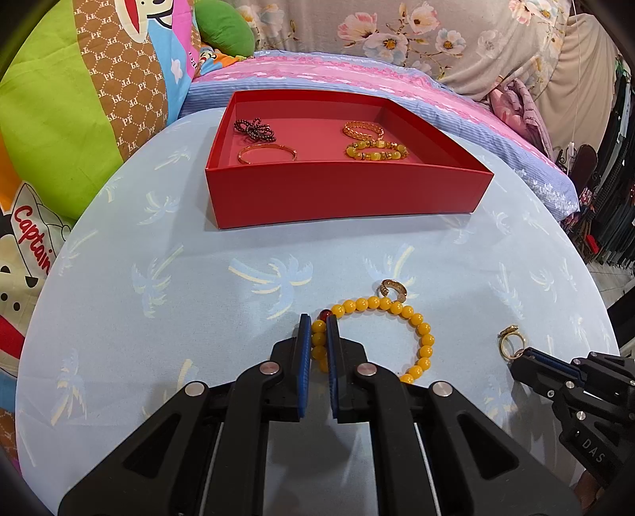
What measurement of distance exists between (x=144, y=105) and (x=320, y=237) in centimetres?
33.1

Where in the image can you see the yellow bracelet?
(424, 339)

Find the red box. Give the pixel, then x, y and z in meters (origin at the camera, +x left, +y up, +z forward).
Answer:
(345,199), at (-0.020, 0.041, 0.167)

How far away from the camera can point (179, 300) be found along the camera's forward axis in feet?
0.414

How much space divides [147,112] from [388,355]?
0.409 meters

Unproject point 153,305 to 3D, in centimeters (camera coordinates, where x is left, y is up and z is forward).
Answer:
(9.8, -2.9, 12.1)

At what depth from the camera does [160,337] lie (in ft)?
0.360

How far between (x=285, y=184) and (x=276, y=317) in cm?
8.0

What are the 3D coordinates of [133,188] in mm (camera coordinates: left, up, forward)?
(186, 70, 188)

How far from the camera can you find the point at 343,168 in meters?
0.145

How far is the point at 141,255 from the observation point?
0.141m

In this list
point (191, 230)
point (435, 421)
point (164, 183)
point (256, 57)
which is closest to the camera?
point (435, 421)

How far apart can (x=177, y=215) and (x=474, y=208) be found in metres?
0.274

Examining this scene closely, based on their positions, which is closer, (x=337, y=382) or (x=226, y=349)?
(x=337, y=382)

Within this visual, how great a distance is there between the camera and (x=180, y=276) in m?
0.137

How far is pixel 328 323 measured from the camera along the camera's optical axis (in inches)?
4.42

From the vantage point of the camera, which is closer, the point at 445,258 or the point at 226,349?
the point at 226,349

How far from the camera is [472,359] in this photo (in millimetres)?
121

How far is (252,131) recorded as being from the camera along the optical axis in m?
0.264
